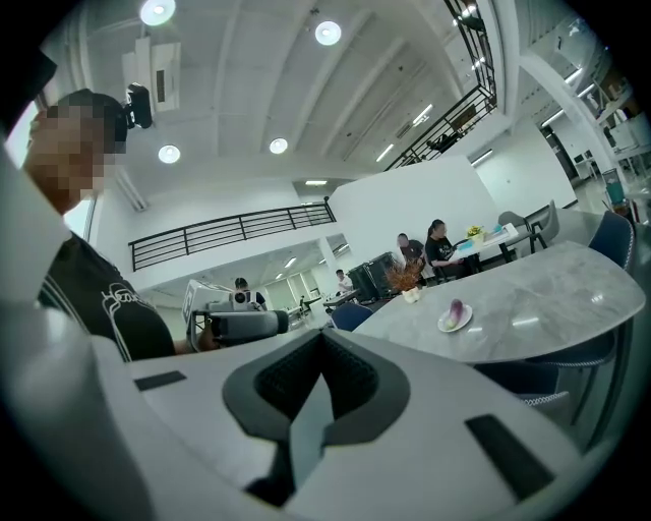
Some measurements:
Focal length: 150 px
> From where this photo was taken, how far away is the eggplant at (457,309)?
Roughly 45.8 cm.
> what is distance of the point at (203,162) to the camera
Roughly 409.8 cm.
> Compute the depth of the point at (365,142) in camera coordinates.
Roughly 650.4 cm.
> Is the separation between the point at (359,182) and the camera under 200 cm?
No.
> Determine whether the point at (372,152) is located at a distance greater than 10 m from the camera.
No.
